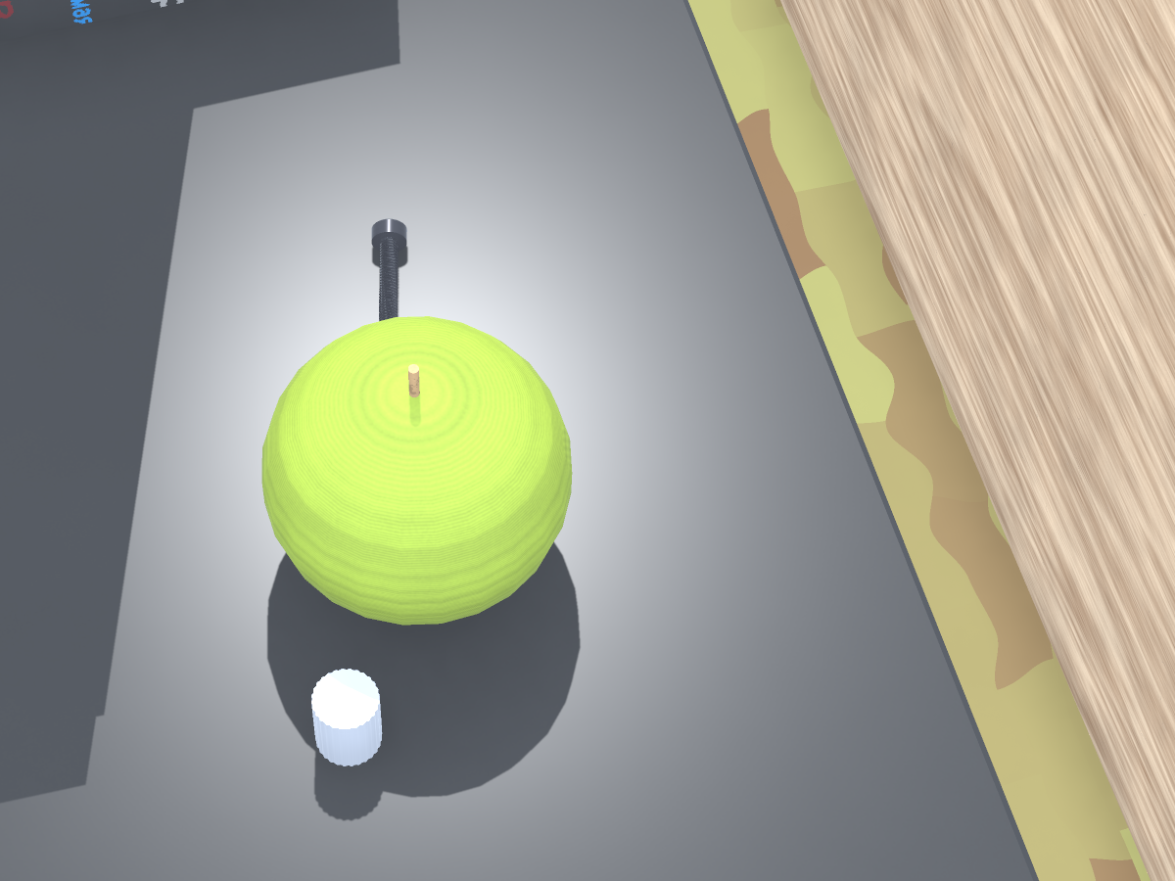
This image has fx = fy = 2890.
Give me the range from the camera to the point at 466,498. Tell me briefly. The camera is 26.2 inches from the point at 466,498.
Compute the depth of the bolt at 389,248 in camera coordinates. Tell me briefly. Around 30.3 inches.
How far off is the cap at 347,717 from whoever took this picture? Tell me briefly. Depth: 26.8 inches.
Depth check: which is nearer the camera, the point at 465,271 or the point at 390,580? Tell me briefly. Looks like the point at 390,580.
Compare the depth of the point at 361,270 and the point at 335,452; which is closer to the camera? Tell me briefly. The point at 335,452 is the nearer one.
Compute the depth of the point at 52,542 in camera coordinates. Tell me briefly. Maybe 28.6 inches.
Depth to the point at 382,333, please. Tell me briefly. It's 27.0 inches away.
